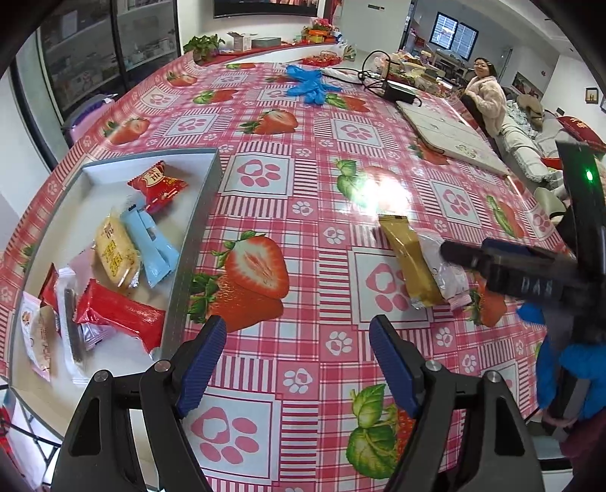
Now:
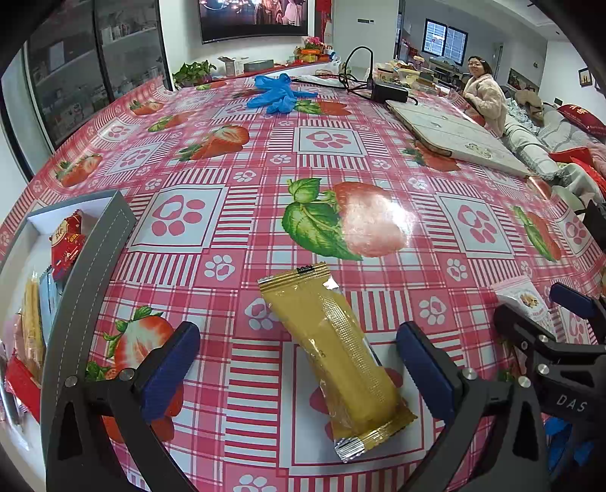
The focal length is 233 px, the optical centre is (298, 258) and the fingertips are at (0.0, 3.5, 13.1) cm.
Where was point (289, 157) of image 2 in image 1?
[332, 142]
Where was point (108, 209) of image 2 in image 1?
[214, 160]
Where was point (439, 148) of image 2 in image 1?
[435, 147]
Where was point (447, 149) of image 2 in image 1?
[441, 148]
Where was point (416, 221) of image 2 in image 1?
[416, 195]
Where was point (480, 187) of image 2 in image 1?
[462, 178]
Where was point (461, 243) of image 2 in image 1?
[443, 212]
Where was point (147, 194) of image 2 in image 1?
[224, 156]
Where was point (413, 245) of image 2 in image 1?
[414, 209]
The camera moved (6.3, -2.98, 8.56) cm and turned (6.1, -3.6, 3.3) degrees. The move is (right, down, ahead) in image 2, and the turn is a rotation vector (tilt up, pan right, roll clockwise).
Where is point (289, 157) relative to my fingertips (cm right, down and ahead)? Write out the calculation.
In image 1: (332, 142)
Lens distortion: too large to triangulate
Depth by eye ≈ 20.7 cm
Right of the camera ≈ -0.8 cm
Down from the camera ≈ -9.6 cm
Offset = (right, down, depth) − fingertips = (-0.8, -9.6, 20.7) − (0.0, 3.5, 13.1) = (-0.8, -13.1, 7.6) cm
If I closed now, would that point be between the fingertips? no
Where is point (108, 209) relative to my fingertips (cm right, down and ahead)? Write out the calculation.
In image 1: (214, 160)
Lens distortion: too large to triangulate
Depth by eye ≈ 12.0 cm
Right of the camera ≈ -13.3 cm
Down from the camera ≈ -3.4 cm
Offset = (right, down, depth) − fingertips = (-13.3, -3.4, 12.0) − (0.0, 3.5, 13.1) = (-13.3, -6.9, -1.1) cm
If I closed now, would that point be between the fingertips? no
